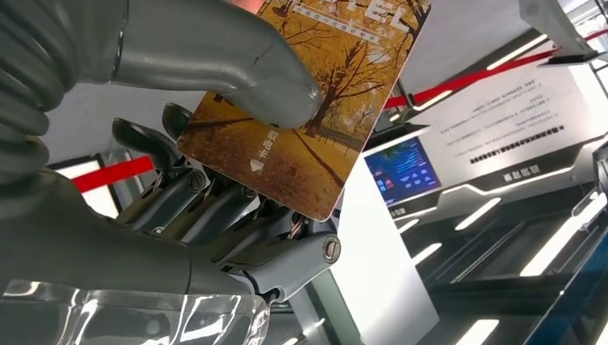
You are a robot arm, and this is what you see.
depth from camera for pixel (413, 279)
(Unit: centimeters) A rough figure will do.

352 cm

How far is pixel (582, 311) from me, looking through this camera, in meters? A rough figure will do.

2.79 m

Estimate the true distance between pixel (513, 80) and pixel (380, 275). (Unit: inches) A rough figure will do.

174 in

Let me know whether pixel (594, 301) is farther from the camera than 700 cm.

no

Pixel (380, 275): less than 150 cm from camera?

no

